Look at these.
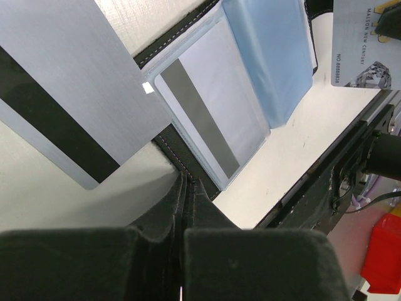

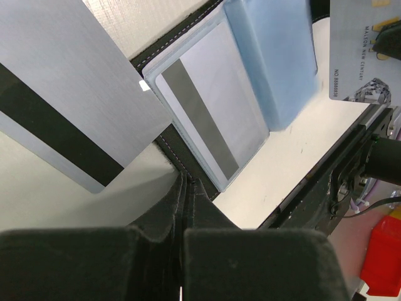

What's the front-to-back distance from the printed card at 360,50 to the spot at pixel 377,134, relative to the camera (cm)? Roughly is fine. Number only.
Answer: 20
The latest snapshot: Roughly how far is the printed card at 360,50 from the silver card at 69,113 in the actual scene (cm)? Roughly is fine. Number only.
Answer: 18
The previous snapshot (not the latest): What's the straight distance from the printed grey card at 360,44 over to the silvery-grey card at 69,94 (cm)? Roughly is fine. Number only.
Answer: 19
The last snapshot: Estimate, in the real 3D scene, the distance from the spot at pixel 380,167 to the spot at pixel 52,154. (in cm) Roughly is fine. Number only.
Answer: 40
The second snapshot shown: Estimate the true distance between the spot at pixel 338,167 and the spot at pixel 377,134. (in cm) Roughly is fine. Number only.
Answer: 10
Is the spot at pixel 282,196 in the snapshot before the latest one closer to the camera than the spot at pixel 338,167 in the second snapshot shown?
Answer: yes
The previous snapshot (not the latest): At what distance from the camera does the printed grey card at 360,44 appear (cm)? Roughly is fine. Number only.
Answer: 17
